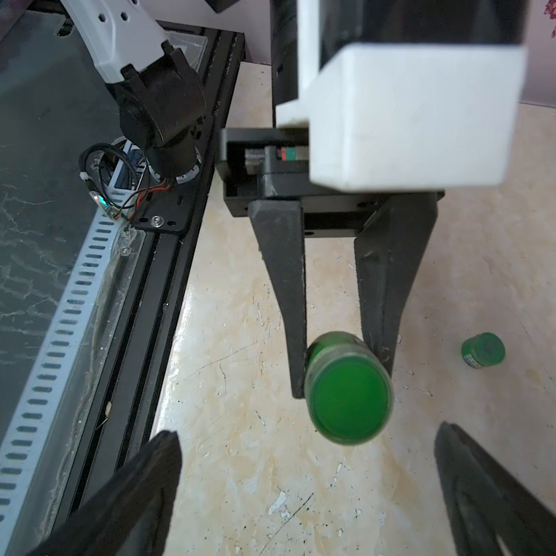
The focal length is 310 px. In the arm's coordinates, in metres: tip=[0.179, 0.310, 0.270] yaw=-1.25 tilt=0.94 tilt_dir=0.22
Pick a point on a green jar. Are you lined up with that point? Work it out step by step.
Green jar: at (350, 396)
Going straight down, the gripper lands at: (273, 440)
Gap right in the image ≈ 0.017 m
Gap up in the image ≈ 0.014 m
Image right, in the arm's axes = (cos(yaw), sin(yaw)) = (cos(-1.25), sin(-1.25)) = (0.315, -0.949)
Image up, in the arm's axes = (-sin(yaw), cos(yaw)) = (0.949, 0.315)
Move = gap right × image right + gap up × image up = 0.017 × (0.315, -0.949) + 0.014 × (0.949, 0.315) = (0.019, -0.012) m
Target = tip + move = (0.179, 0.310) + (0.019, -0.012) = (0.198, 0.298) m
Length of the move = √(0.019² + (-0.012)²) = 0.022 m
Lined up (within 0.02 m)? 0.022 ≥ 0.02, so no
